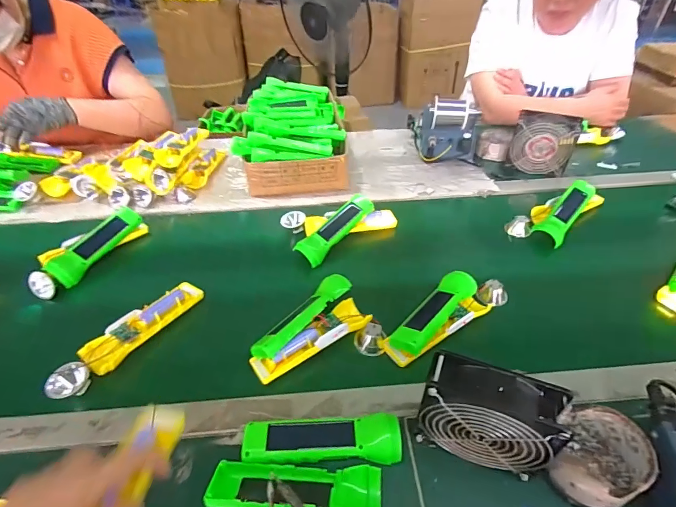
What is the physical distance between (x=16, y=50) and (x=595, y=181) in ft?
4.532

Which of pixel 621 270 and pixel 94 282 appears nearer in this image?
pixel 94 282

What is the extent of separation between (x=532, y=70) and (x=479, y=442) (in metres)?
1.036

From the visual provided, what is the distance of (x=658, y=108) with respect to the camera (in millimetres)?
1139

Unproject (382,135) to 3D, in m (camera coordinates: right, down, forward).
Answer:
(0.119, -0.316, 1.008)

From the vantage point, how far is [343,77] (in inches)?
63.42

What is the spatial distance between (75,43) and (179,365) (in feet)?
2.800

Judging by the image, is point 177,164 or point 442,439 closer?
point 442,439

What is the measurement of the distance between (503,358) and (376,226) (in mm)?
446

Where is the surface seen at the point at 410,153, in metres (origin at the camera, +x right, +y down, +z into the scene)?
(0.175, -0.242, 0.913)

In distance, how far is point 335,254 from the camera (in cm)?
67.1

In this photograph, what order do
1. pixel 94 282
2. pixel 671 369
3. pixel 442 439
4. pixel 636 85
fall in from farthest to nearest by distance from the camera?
pixel 636 85
pixel 94 282
pixel 671 369
pixel 442 439

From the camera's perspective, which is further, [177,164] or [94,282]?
[177,164]

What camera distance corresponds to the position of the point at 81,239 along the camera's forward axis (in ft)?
2.047

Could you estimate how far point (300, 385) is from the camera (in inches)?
19.36

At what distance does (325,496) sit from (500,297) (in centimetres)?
36.2

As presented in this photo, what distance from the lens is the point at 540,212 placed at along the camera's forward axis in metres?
0.687

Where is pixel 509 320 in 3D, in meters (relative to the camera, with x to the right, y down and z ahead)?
(0.389, 0.151, 0.856)

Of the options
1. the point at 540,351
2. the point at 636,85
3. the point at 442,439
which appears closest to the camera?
the point at 442,439

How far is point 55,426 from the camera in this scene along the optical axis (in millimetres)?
429

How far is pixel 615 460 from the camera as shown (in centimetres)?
38.1

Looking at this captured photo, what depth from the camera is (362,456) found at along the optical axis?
387 mm

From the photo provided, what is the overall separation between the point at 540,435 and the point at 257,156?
0.628 metres
